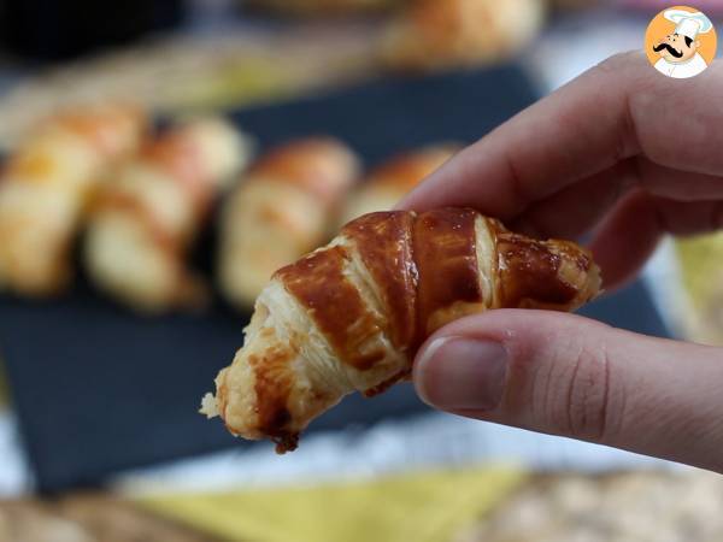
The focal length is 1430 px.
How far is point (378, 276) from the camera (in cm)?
24.5
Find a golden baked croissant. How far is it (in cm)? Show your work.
Position in the image: (382, 310)
Edges: (205, 396), (566, 241)
Apparent size = √((566 - 205)² + (396 - 241)²) = 393 px
Real size ≈ 6.8 cm
Distance = focal length · real size / apparent size = 1430 · 6.8 / 393 = 24.7 cm
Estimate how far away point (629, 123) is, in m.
0.279
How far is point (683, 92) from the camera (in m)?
0.258
